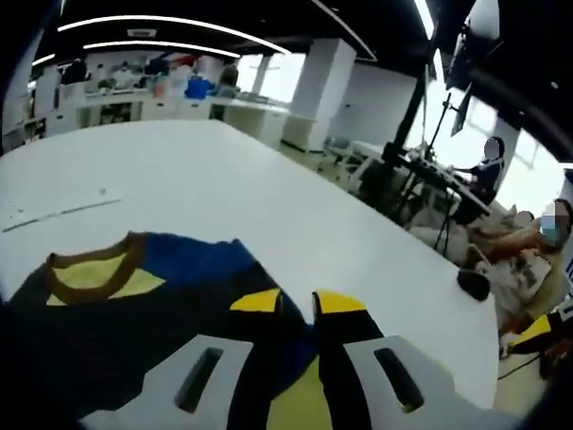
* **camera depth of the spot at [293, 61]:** 386.3 cm
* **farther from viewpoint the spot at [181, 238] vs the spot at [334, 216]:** the spot at [334, 216]
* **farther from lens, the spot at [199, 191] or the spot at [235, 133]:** the spot at [235, 133]
